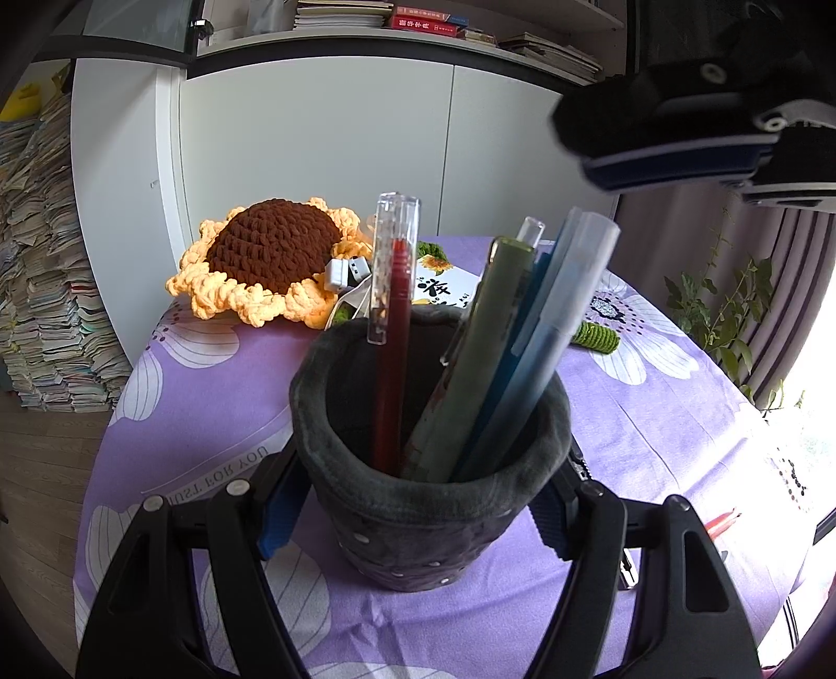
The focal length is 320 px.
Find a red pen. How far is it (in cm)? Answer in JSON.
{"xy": [396, 230], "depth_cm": 8.6}
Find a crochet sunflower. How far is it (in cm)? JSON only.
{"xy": [259, 262], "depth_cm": 22.4}
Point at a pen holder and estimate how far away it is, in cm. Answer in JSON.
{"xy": [413, 536], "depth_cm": 5.6}
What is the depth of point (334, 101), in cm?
43.2
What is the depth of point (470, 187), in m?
0.610
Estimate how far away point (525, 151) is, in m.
0.583
